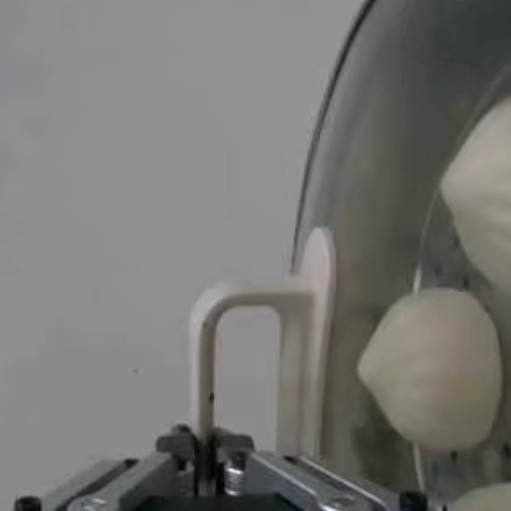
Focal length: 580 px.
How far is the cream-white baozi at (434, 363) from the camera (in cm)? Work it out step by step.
Real size: about 7.5 cm
Edge pixels: (394, 303), (484, 437)
Size in the image = sqrt((484 - 394)^2 + (437 - 303)^2) = 161 px
Depth = focal length * real size / size in the image = 580 * 7.5 / 161 = 27.0 cm
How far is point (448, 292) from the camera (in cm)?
28.3
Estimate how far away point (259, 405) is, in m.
0.56
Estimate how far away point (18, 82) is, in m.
0.50
